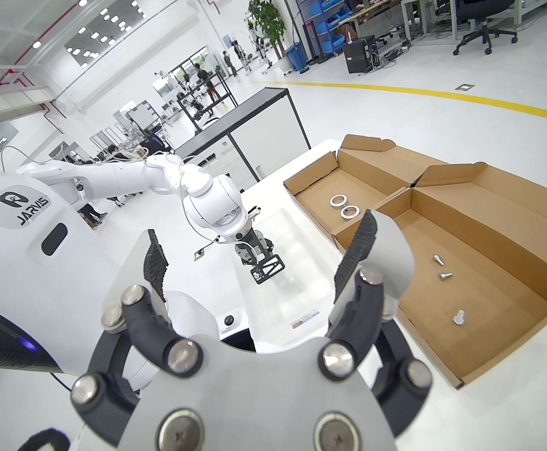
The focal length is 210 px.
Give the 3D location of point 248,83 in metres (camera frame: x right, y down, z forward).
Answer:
(-0.305, -2.987, 4.396)

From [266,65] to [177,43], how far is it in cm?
200.4

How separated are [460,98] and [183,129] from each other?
4.462 meters

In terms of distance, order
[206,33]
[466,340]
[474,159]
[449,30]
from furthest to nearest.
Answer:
[206,33]
[449,30]
[474,159]
[466,340]

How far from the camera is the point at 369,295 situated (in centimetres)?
7.1

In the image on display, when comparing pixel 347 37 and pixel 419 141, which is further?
pixel 347 37

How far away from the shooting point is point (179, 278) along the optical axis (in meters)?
2.035

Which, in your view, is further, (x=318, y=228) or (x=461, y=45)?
(x=461, y=45)

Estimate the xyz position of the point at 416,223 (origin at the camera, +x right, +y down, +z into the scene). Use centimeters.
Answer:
(36.7, 0.7, 46.7)

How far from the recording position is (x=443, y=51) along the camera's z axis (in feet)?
7.944

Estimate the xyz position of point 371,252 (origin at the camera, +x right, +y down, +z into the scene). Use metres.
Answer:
(0.044, 0.013, 0.081)

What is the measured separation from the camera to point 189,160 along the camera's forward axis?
3.219ft

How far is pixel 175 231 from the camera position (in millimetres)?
2741

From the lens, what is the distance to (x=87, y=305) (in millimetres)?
342

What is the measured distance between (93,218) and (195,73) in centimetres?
389.3

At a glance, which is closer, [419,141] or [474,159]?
[474,159]

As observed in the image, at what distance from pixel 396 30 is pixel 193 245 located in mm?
5114

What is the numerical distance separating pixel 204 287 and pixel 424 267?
1669 millimetres

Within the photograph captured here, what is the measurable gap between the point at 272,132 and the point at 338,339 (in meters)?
1.054

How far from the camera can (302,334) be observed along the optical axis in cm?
43.0

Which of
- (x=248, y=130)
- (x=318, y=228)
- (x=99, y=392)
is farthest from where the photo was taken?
(x=248, y=130)

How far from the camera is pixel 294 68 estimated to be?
4578 millimetres

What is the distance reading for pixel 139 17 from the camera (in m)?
3.984
